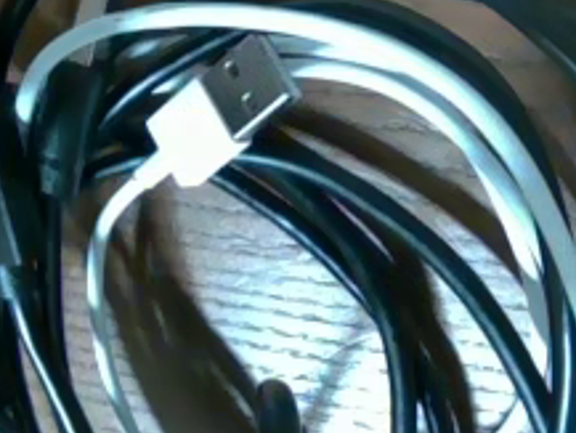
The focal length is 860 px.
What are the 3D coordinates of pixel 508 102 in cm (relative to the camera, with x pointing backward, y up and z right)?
(-13.1, 1.7, 3.3)

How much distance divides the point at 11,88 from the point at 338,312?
0.229 feet

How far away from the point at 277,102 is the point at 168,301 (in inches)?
2.04

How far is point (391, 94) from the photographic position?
0.451 feet

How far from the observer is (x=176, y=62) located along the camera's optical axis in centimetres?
14.2

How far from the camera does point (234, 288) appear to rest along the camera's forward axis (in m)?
0.163

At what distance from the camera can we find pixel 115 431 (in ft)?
0.583

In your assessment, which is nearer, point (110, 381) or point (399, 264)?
point (399, 264)

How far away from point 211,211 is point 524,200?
0.058 metres

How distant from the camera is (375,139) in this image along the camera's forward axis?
147 millimetres

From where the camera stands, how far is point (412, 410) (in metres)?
0.143

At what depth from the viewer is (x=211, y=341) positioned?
0.166 metres

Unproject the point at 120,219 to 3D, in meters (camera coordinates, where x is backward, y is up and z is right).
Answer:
(-0.169, -0.001, -0.033)

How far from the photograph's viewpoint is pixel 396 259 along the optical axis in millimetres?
149

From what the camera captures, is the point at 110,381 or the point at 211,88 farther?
the point at 110,381

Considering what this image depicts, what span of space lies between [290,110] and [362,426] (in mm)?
59

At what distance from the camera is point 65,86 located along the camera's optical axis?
0.473ft

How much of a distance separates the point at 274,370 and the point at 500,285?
0.046m

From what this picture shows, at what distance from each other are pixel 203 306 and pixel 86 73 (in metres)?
0.050

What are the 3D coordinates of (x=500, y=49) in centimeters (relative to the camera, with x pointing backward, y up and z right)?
(-13.8, 2.6, 3.3)
